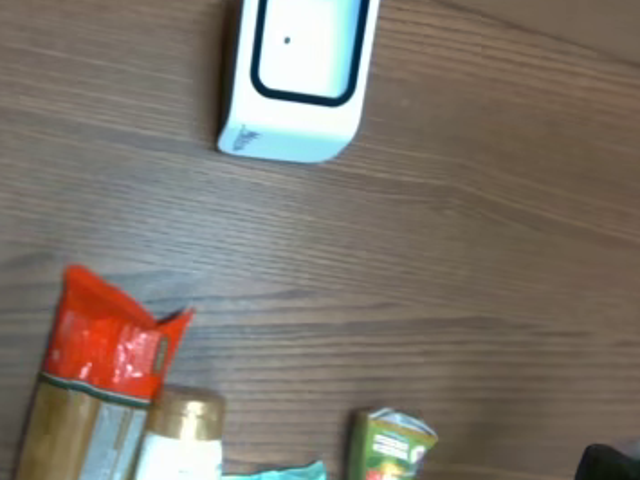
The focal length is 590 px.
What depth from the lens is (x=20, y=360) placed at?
35.9cm

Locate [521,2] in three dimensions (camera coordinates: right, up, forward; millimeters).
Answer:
(173, 205, 540)

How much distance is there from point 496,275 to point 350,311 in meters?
0.138

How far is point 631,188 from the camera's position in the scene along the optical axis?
578 millimetres

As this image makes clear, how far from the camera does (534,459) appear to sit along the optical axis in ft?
1.654

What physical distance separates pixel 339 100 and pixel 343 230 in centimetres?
10.6

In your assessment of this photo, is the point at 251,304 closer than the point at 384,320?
Yes

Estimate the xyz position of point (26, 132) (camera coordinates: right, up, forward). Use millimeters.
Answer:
(-198, 72, 377)

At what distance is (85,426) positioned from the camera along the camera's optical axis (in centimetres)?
32.9

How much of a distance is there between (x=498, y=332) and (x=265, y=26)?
30.9 cm

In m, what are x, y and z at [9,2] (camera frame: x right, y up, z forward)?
(-0.211, 0.161, 0.382)

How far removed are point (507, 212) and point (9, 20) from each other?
0.413 metres

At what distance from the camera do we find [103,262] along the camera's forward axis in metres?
0.386

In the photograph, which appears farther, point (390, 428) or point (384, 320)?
point (384, 320)

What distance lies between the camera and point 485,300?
0.503 meters

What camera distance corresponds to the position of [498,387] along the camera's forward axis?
0.498m

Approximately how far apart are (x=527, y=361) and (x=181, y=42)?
38.0 cm

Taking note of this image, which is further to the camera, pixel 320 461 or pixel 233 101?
pixel 320 461

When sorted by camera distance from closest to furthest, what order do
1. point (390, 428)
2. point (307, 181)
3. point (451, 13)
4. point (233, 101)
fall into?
point (233, 101) < point (390, 428) < point (307, 181) < point (451, 13)

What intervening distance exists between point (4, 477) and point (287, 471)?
0.190 meters

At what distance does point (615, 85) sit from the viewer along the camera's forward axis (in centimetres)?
58.5

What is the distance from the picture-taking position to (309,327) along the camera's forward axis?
0.439 m

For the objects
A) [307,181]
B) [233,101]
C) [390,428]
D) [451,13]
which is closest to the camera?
[233,101]
